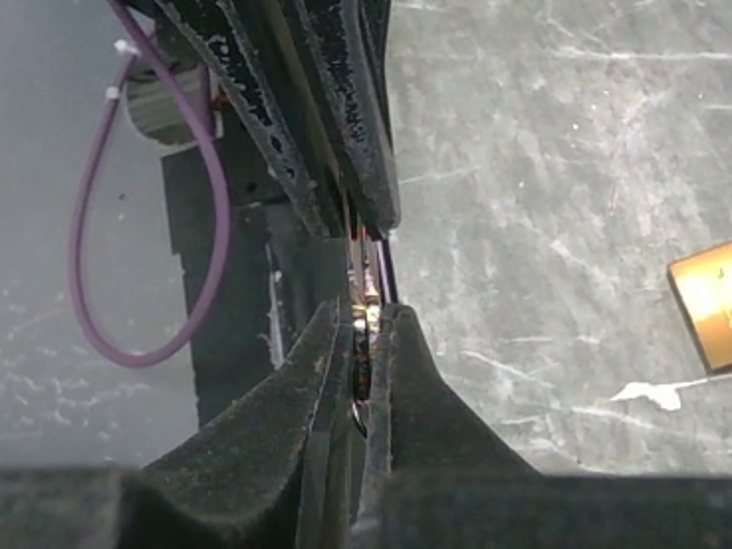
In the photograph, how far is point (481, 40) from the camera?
504mm

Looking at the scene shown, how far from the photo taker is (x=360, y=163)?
13.4 cm

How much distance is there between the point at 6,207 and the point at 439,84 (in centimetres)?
30.0

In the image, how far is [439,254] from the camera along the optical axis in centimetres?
48.5

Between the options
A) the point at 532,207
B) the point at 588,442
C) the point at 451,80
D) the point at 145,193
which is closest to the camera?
the point at 588,442

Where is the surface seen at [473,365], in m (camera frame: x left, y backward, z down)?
(-0.058, -0.467, 0.048)

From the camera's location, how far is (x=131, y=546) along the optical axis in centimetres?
3.6

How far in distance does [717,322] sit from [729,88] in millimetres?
131

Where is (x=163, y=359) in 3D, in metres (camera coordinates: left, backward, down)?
(0.119, -0.519, 0.049)

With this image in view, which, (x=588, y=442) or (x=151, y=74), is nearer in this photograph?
(x=588, y=442)

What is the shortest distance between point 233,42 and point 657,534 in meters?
0.100

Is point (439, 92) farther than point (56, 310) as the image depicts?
No

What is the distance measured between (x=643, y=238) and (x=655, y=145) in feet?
0.173

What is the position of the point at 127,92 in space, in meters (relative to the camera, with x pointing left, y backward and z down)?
(0.155, -0.564, -0.120)

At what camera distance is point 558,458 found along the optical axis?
0.444 m

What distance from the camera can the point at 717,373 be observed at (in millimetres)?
428

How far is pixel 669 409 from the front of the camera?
431 millimetres

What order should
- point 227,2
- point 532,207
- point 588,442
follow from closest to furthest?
point 227,2 < point 588,442 < point 532,207

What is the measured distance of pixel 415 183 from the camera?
0.498 meters

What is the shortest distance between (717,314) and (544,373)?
3.63 inches

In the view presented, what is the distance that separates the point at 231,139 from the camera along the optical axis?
1.736 ft

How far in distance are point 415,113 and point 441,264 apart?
0.094 meters

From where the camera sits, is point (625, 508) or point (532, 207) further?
point (532, 207)
